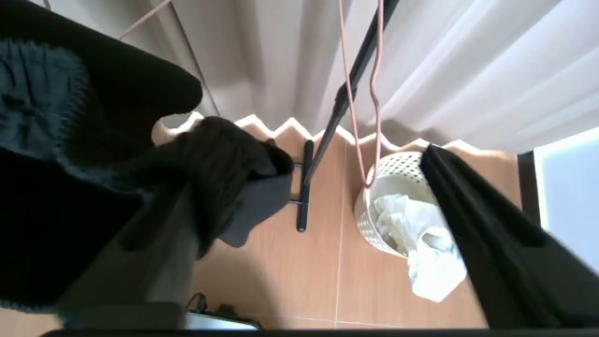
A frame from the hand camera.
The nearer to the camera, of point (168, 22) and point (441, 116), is point (168, 22).
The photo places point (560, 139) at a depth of 1241 millimetres.
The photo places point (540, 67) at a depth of 789 millimetres.
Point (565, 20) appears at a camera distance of 626 millimetres.
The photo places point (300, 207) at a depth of 1295 millimetres.
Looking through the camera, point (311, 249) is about 1279 millimetres away.
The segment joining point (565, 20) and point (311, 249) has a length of 1045 millimetres.
